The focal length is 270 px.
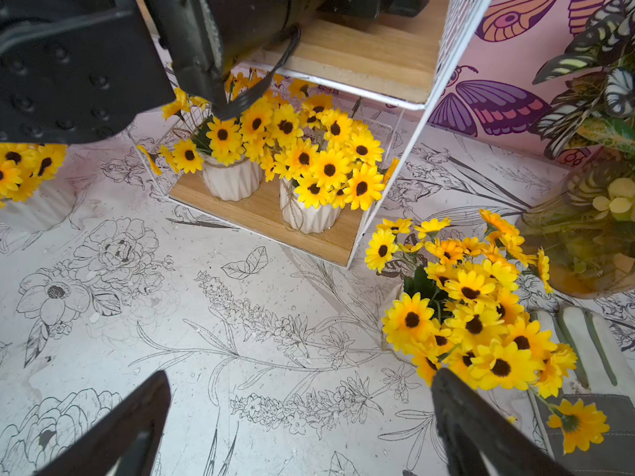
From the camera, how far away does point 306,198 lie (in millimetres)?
256

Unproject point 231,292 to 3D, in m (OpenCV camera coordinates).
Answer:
(-0.115, 0.068, 0.350)

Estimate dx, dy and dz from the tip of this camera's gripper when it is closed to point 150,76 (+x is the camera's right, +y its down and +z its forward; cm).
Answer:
(-6.8, -11.5, 1.6)

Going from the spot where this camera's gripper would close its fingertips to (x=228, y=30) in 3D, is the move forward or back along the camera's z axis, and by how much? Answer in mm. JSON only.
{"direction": "forward", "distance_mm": 27}

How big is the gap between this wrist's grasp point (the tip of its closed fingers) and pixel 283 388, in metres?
0.241

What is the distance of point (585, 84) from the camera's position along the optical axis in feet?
1.020

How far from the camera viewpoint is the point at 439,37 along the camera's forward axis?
0.596 feet

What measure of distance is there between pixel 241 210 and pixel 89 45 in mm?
289

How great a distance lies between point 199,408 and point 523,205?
555 mm

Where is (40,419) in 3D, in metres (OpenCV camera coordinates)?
(-0.294, 0.179, 0.267)

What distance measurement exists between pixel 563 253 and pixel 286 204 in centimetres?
37.8

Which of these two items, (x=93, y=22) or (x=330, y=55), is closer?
(x=93, y=22)

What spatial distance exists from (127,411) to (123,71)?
11.8 cm

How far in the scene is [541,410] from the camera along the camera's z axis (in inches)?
12.77

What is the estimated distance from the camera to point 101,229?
14.59 inches

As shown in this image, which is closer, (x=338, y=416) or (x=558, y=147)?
(x=558, y=147)

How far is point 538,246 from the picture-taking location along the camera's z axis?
40.6 cm

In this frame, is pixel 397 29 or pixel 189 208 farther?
pixel 189 208

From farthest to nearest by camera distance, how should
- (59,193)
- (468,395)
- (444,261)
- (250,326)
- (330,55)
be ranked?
(59,193) > (250,326) > (444,261) > (330,55) > (468,395)

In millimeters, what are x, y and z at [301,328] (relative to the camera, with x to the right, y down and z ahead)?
(-21, 107, 339)

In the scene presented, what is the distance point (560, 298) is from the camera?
0.398m

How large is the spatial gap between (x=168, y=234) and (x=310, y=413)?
292 millimetres

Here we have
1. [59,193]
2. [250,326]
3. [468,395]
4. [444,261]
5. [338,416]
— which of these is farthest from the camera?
[59,193]

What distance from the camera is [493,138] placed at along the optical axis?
21.98 inches

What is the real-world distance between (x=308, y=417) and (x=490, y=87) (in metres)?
0.573

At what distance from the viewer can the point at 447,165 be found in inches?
19.56

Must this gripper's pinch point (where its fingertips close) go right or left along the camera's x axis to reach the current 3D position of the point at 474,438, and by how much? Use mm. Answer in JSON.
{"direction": "right", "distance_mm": 49}
